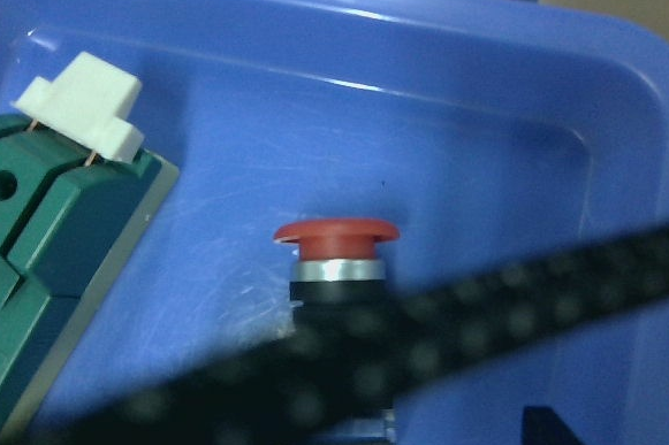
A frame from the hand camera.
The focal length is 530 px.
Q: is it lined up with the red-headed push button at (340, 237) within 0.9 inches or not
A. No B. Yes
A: A.
